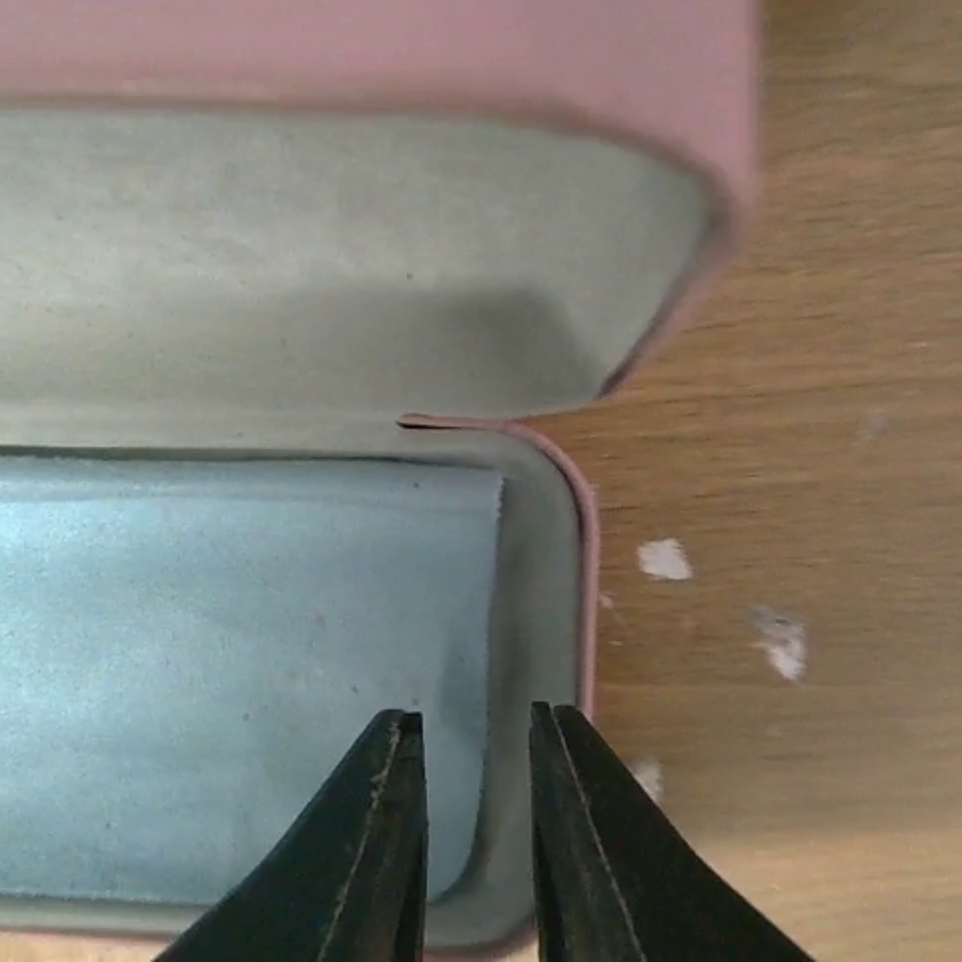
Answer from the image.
the light blue cloth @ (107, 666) offset left or right of the gripper:
5 cm left.
